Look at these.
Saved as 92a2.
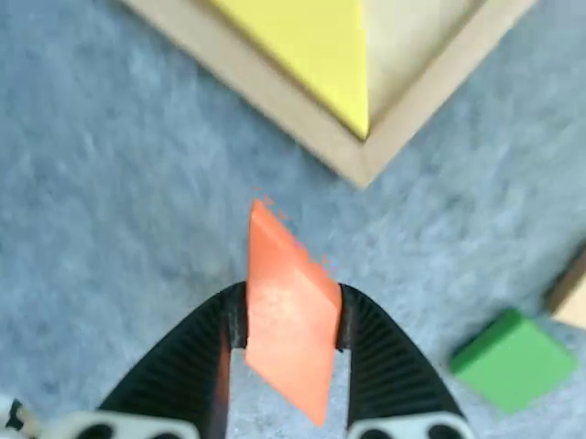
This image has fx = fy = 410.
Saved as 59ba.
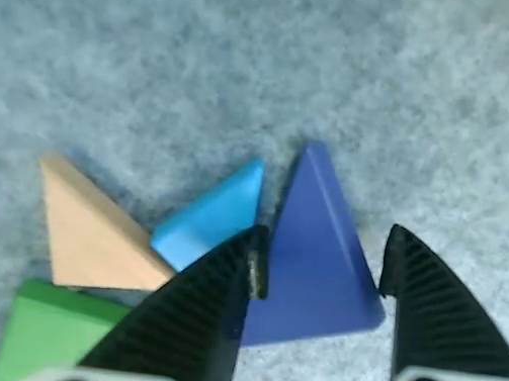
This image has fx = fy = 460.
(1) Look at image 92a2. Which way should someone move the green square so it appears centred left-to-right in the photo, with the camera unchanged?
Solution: left
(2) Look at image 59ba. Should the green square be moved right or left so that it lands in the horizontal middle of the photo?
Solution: right
